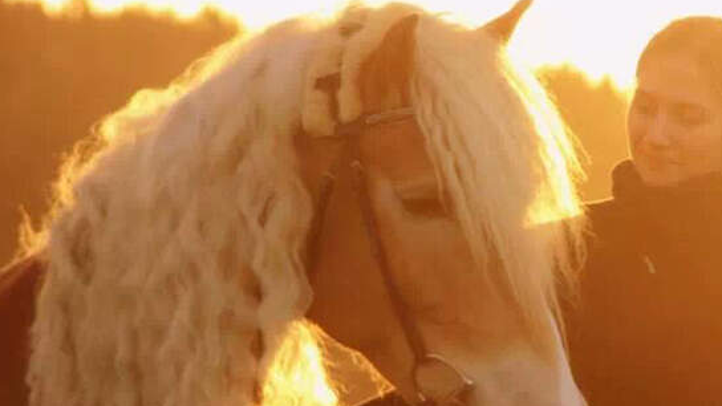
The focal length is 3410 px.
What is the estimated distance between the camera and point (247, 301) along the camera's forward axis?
20.3 ft

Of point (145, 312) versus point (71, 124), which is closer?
point (145, 312)

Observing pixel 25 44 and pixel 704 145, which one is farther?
pixel 25 44

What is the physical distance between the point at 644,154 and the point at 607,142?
1631cm

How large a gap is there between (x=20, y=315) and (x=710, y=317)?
1623 mm

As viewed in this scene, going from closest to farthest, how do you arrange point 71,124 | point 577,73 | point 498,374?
point 498,374, point 577,73, point 71,124

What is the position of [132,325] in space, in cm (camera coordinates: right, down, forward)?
(-41, 22, 614)

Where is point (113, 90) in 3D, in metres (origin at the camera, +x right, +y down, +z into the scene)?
(-2.17, -0.98, 29.98)

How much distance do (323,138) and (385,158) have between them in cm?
13

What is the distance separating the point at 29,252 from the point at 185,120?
0.44 m

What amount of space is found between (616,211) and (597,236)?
0.07 meters

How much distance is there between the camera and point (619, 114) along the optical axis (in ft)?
60.1

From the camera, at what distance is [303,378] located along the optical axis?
6.49m

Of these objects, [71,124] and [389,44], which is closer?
[389,44]

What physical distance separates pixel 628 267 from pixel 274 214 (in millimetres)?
1341

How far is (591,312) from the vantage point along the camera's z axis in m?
7.32

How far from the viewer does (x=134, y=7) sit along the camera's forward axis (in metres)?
31.9

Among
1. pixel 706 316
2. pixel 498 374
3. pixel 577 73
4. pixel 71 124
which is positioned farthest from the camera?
pixel 71 124

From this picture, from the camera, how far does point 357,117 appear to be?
6338 mm

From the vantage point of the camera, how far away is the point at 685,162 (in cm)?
733

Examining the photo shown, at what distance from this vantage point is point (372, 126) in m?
6.34

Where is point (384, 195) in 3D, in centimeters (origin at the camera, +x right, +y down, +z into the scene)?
(4, -1, 630)

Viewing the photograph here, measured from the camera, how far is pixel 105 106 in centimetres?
2935
